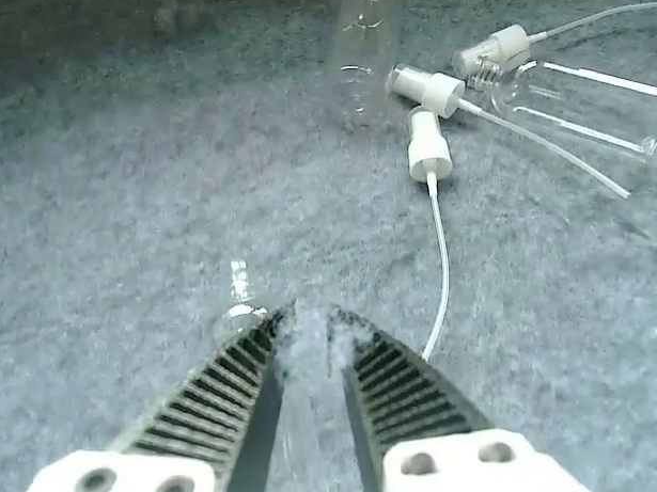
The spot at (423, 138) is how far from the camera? 26.2 cm
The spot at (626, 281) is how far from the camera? 23.1 cm
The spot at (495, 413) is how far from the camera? 21.1 cm
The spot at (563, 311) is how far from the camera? 22.7 cm
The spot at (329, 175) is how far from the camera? 27.7 cm
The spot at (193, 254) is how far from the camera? 26.2 cm
